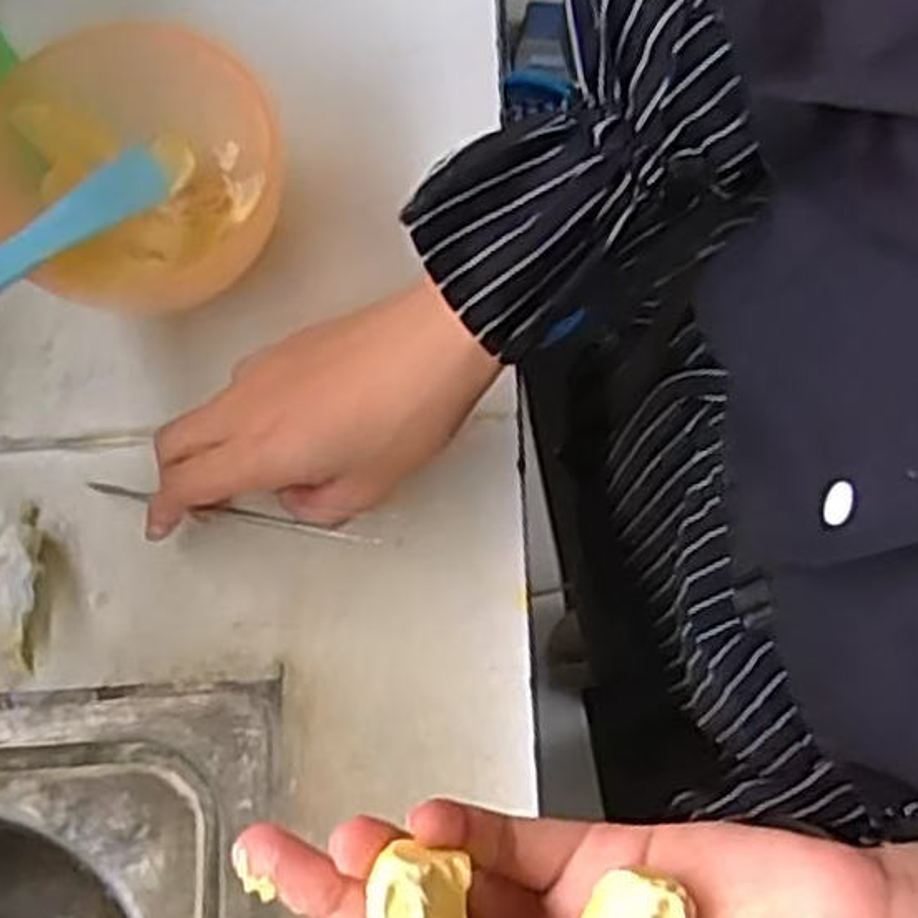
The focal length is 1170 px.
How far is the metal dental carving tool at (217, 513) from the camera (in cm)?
47.6
